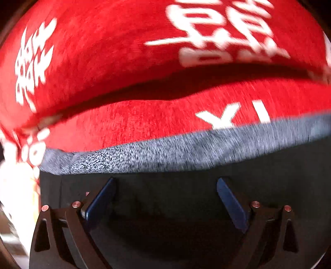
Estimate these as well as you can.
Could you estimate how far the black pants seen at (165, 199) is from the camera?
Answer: 12.6 centimetres.
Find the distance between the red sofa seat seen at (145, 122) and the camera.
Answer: 16.0 centimetres.
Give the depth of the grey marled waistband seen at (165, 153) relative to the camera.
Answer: 14.0 centimetres.
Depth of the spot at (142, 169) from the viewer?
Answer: 13.8 centimetres.
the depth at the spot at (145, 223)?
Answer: 11.5 centimetres.
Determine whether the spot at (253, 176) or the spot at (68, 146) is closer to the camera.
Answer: The spot at (253, 176).
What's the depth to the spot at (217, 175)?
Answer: 12.9 centimetres.
